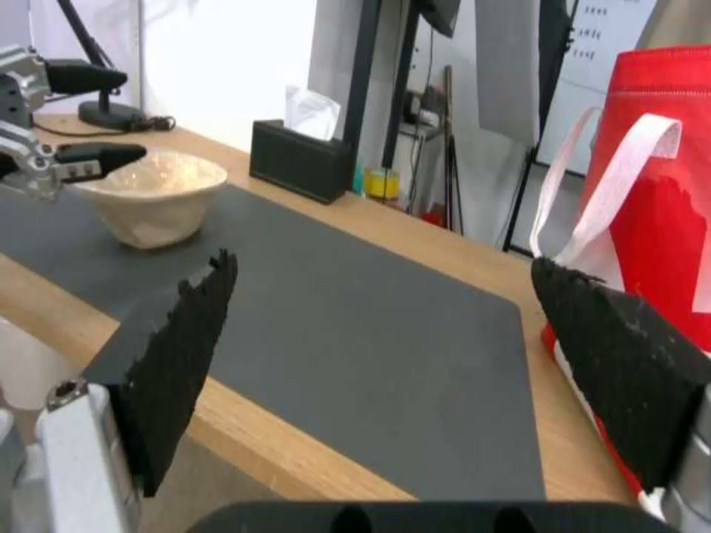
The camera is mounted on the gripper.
Operator: Estimate the distance between the camera and the red-and-white takeout bag located at (660,185).
Robot: Roughly 27.7 centimeters from the viewpoint.
Operator: Relative to the camera, is the point at (404,245) nearer than the point at (36,312)?
Robot: no
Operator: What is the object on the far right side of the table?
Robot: A red and white bag
Operator: whats closer to the camera the point at (565,67) or the black tissue box located at (300,158)
Robot: The black tissue box located at (300,158) is nearer the lens.
Operator: I want to know how far the point at (147,59) is from the camera.
Robot: The depth is 103.6 centimeters.
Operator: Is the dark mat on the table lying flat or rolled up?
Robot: Lying flat
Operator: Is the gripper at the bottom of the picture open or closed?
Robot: Open
